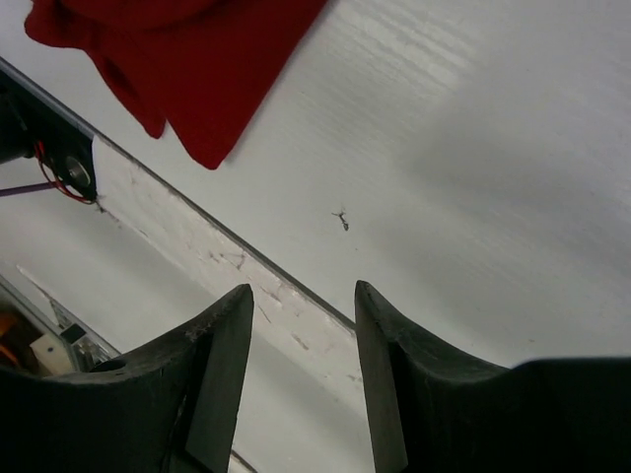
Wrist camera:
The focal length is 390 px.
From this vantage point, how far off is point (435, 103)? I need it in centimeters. Roughly 15.9 cm.
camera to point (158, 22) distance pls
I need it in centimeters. Roughly 18.5 cm.
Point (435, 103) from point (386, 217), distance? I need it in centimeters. Roughly 6.4 cm.
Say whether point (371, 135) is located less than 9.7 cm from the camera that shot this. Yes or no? No.
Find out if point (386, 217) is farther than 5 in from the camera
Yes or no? Yes.
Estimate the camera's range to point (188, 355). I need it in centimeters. Roughly 8.1 cm.
